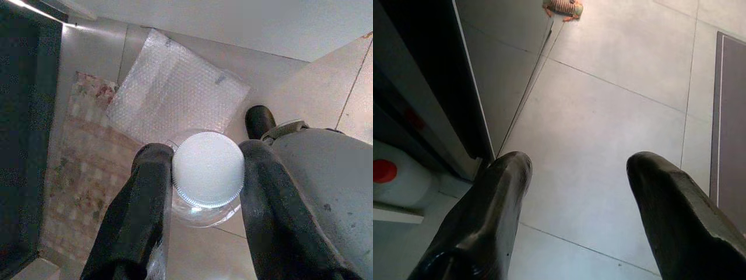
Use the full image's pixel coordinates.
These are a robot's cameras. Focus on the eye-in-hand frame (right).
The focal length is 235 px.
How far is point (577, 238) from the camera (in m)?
0.712
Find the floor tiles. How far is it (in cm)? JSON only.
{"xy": [606, 129], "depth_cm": 87.9}
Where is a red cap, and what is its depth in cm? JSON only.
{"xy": [393, 175], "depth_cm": 46.6}
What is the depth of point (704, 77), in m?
1.061
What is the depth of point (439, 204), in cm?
67.2
